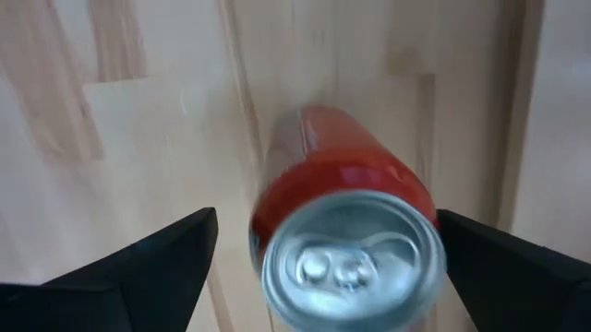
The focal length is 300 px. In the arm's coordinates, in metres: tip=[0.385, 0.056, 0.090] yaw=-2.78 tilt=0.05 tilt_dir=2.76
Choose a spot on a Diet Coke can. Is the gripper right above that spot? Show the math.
Diet Coke can: at (347, 254)
Spot straight below the gripper: (325, 220)
Offset right in the picture ≈ 0.004 m
Offset up in the picture ≈ 0.000 m
Picture right, in the arm's axes = (cos(yaw), sin(yaw)) = (cos(-2.78), sin(-2.78)) = (-0.935, -0.354)
Picture up, in the arm's axes = (-sin(yaw), cos(yaw)) = (0.354, -0.935)
Move = offset right × picture right + offset up × picture up = 0.004 × (-0.935, -0.354) + 0.000 × (0.354, -0.935) = (-0.004, -0.001) m
Goal = tip + move = (0.385, 0.056) + (-0.004, -0.001) = (0.381, 0.055) m
Distance to move = √((-0.004)² + (-0.001)²) = 0.004 m
Lined up (within 0.02 m)? 0.004 < 0.02, so yes
